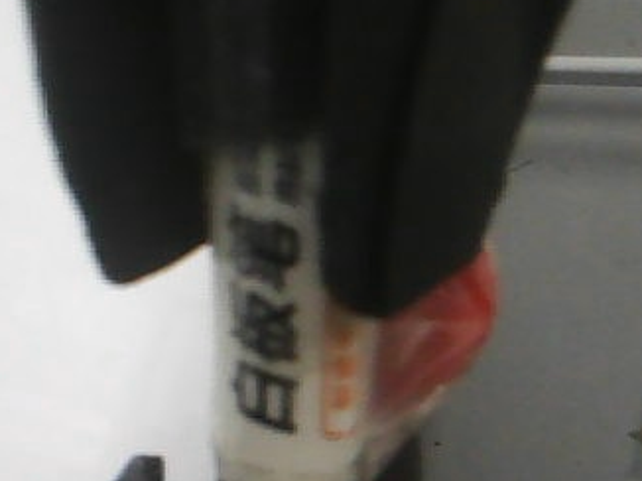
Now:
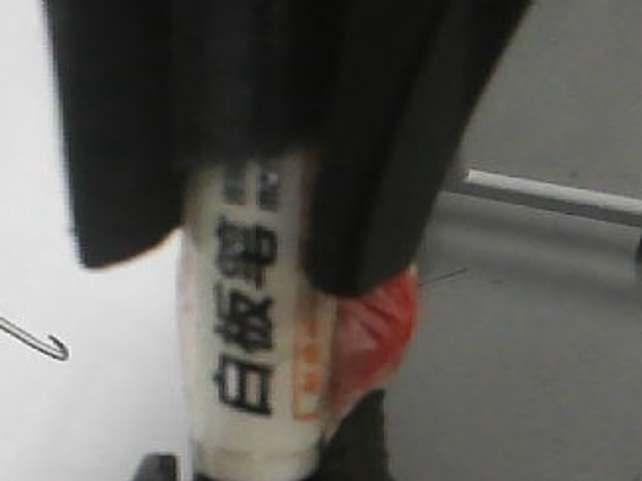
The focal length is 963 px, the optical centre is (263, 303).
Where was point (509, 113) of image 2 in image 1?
out of view
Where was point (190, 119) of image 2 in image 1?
moved
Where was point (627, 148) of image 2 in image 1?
out of view
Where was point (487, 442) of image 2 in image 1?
[577, 338]
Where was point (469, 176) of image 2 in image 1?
hidden
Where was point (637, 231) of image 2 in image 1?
out of view
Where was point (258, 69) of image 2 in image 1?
moved
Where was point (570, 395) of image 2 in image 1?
out of view
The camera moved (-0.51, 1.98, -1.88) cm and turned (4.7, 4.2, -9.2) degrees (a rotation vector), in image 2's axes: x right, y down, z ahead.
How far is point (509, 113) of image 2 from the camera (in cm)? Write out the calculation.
Match in image 1: out of view, so can't triangulate
Depth ≈ 141.0 cm
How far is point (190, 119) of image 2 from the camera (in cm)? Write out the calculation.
Match in image 1: it moved, so can't triangulate
Depth ≈ 9.0 cm
